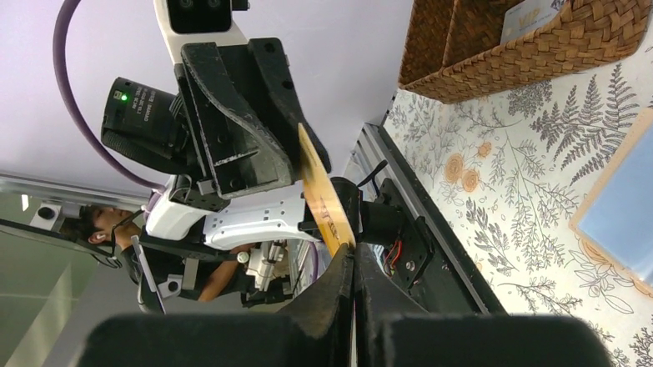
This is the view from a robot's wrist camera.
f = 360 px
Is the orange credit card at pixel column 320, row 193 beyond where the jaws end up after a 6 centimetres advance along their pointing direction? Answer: no
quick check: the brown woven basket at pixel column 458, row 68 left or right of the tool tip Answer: right
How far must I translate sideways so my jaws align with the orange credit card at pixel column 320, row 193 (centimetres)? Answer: left 2 centimetres
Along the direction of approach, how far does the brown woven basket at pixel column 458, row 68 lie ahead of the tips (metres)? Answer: around 0.26 metres
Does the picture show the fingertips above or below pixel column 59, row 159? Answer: below
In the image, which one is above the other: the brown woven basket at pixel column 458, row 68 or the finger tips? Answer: the brown woven basket at pixel column 458, row 68
